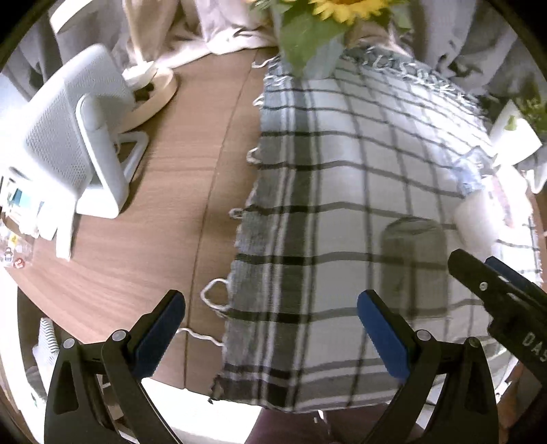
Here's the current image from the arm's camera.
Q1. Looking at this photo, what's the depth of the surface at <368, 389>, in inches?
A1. 6.0 inches

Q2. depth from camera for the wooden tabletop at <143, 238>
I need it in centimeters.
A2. 20.9 centimeters

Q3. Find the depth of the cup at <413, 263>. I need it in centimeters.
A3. 19.1 centimeters

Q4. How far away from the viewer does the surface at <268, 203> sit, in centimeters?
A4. 21.4 centimeters

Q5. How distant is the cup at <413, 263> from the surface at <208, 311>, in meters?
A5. 0.222 meters

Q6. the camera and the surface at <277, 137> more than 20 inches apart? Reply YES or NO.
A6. NO

